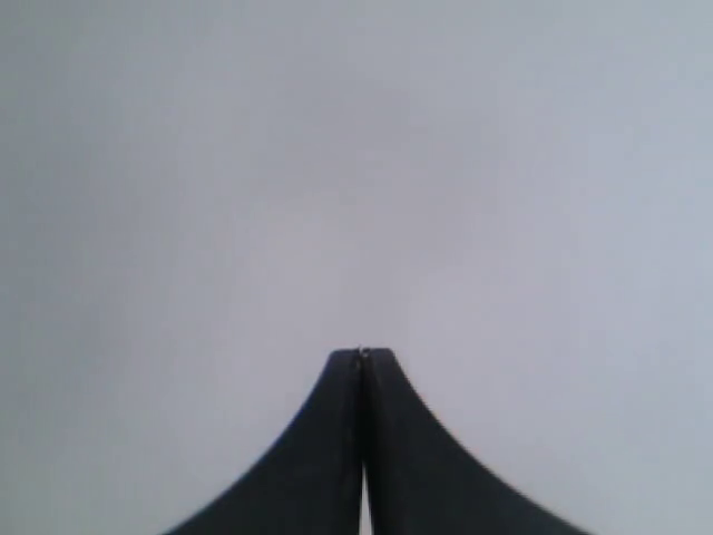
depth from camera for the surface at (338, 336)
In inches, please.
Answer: 19.3 inches.
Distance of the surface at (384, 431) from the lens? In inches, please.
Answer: 3.3 inches.
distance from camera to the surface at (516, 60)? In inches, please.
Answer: 18.3 inches.
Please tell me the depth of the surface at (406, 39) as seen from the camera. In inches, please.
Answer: 18.5 inches.
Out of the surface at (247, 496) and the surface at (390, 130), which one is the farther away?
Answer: The surface at (390, 130).
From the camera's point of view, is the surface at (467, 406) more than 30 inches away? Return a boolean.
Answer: False
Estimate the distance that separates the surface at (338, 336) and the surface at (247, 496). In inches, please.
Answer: 16.8 inches.
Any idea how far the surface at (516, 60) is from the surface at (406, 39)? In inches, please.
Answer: 3.7 inches.
